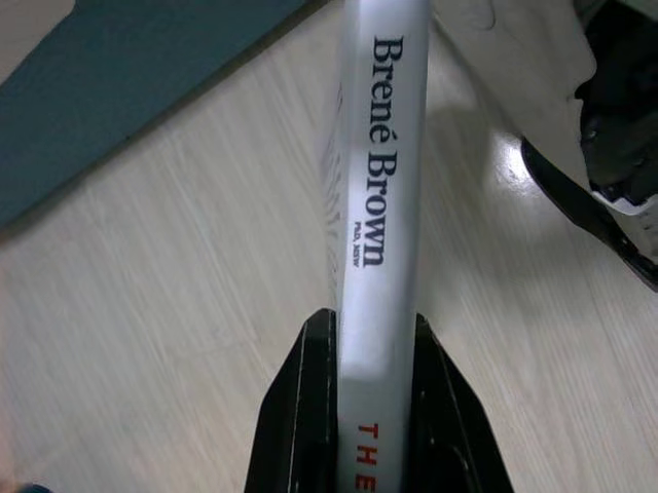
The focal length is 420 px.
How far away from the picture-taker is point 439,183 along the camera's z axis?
0.42m

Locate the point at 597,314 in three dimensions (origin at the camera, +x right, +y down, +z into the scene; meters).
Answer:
(0.251, 0.065, 0.388)

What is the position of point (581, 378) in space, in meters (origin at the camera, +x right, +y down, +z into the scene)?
(0.244, 0.129, 0.403)

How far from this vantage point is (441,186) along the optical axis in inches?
16.66

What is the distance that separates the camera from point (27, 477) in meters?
0.86

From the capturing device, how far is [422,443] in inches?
2.65

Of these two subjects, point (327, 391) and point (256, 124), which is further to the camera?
point (256, 124)

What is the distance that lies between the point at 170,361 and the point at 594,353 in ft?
1.79

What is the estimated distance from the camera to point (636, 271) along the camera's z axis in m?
0.36

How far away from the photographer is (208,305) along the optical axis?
566mm

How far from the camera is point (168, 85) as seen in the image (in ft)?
1.42

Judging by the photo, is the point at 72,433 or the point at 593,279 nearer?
the point at 593,279

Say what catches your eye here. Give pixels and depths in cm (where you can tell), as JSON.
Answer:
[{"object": "white-spined book", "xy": [386, 185], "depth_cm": 6.8}, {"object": "teal mat", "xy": [124, 83]}]

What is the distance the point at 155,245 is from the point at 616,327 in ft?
1.80

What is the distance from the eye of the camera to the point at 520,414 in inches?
16.88

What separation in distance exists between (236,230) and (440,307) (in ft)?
0.85

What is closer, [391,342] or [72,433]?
[391,342]

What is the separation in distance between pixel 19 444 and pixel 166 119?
77.7 cm
